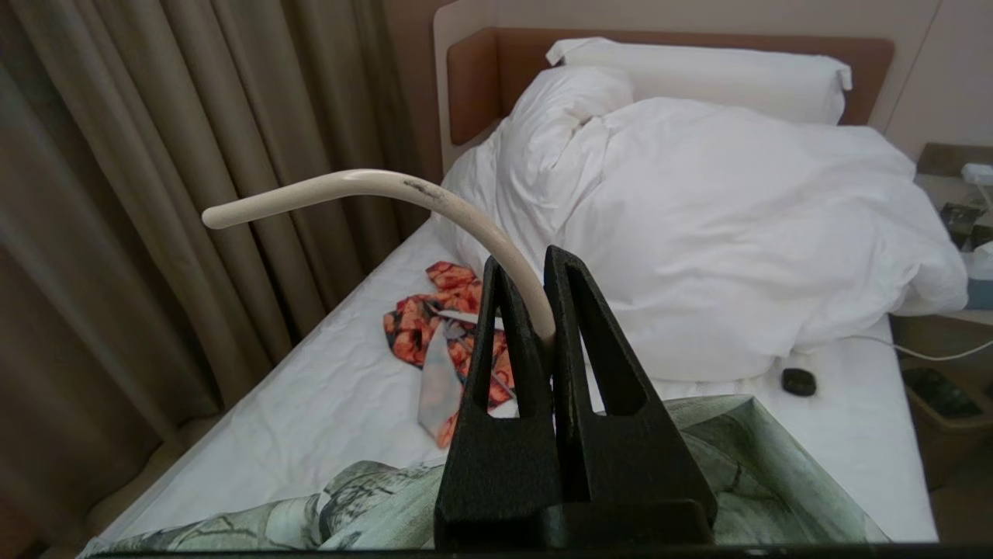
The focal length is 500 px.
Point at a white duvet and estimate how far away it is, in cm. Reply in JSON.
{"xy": [749, 226], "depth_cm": 87.8}
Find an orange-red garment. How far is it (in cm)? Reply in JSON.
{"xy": [412, 323], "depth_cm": 107.8}
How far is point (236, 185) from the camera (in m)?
1.466
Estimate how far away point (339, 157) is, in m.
1.828
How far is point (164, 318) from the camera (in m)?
1.472
